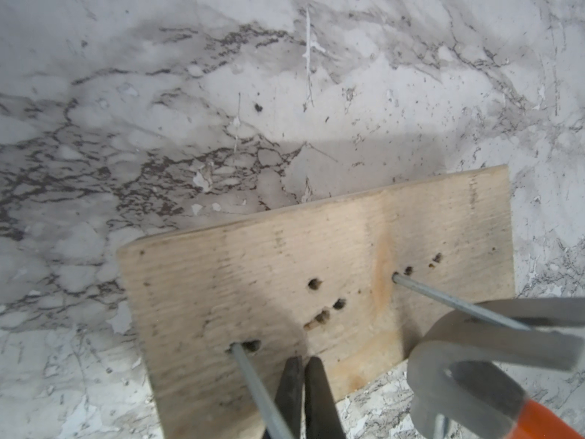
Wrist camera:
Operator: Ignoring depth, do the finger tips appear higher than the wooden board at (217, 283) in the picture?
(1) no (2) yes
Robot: 1
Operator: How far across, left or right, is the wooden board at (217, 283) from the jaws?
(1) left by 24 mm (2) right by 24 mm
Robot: 1
